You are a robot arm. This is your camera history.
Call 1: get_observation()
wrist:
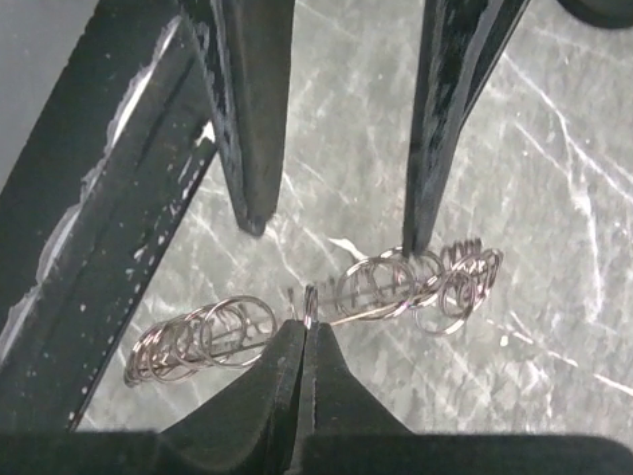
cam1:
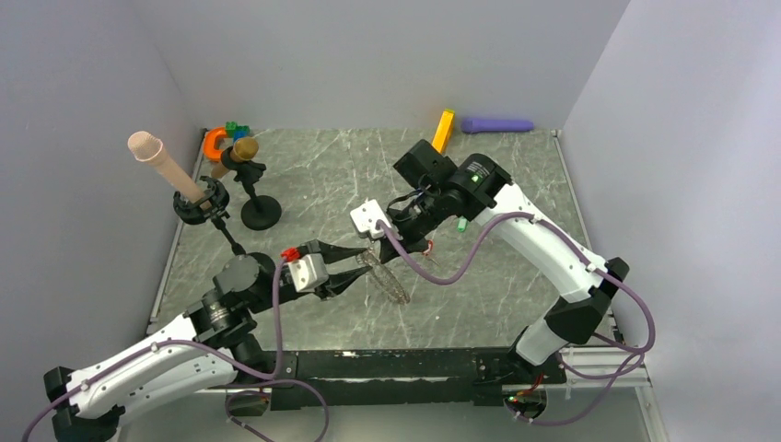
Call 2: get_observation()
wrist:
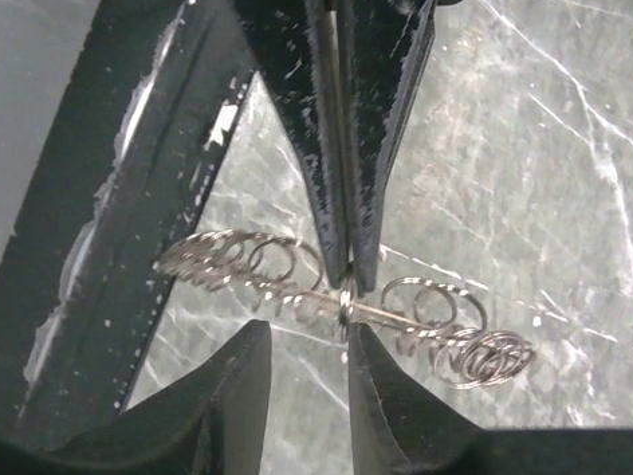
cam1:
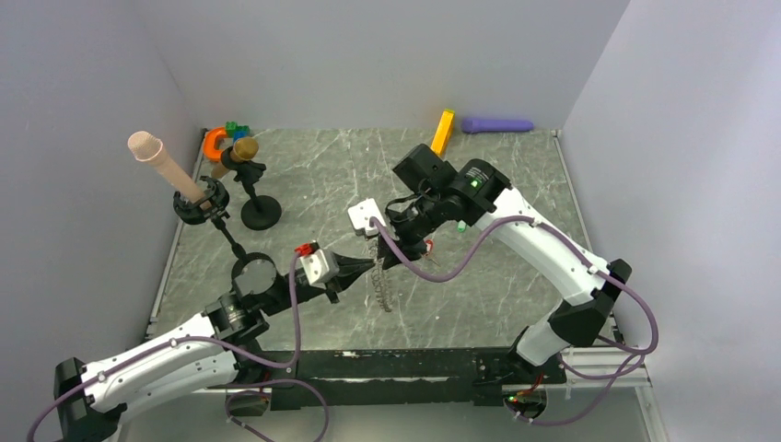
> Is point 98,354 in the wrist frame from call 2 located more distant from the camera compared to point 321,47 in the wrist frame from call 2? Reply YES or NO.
YES.
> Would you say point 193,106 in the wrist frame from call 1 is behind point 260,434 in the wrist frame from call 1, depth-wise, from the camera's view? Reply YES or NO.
YES.
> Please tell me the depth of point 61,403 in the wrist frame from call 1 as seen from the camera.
41.6 cm from the camera.
